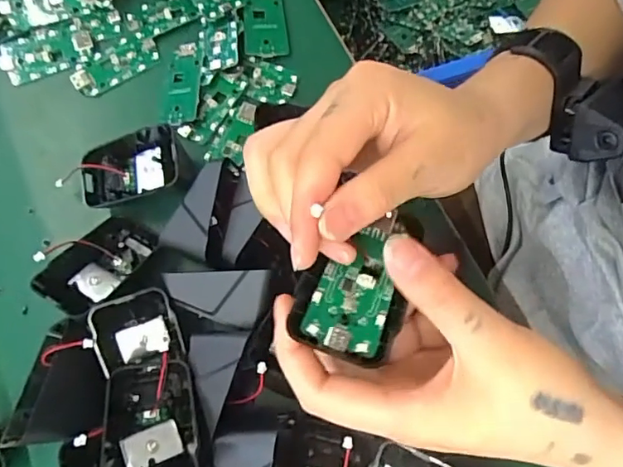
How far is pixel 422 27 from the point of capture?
71.0cm

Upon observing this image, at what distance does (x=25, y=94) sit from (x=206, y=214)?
0.615 ft

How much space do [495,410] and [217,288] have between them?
168 millimetres

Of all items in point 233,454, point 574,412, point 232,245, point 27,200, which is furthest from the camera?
point 27,200

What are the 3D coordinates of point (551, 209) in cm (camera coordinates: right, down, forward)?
(18.4, -1.9, 39.1)

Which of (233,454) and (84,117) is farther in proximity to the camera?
(84,117)

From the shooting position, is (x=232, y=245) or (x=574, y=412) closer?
(x=574, y=412)

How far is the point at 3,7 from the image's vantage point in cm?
38.6

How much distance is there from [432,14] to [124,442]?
0.65 m

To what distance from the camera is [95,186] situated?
14.06 inches

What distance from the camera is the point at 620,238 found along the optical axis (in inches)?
13.32

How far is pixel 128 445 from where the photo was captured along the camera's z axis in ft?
0.94

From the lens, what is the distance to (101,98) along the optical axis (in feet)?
1.27

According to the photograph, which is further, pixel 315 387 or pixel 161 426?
pixel 161 426

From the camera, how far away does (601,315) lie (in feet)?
1.13

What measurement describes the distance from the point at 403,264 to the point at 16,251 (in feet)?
0.92

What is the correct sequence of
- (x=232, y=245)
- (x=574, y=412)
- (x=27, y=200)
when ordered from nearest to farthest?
1. (x=574, y=412)
2. (x=232, y=245)
3. (x=27, y=200)

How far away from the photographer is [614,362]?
0.35m

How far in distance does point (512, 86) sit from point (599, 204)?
0.13 meters

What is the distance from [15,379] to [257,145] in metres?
0.23

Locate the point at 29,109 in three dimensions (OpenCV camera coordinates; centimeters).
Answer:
(-20.3, -9.1, 38.8)

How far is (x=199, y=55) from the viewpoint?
381 millimetres

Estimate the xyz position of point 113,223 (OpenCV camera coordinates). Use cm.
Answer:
(-12.8, -0.7, 34.9)
